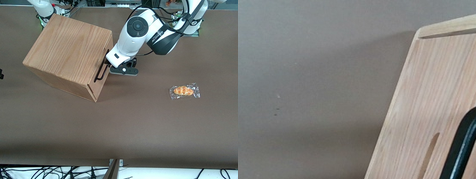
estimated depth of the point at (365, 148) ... 438 millimeters.
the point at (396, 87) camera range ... 439 millimeters.
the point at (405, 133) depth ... 356 millimeters.
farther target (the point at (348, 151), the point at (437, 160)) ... The point at (348, 151).
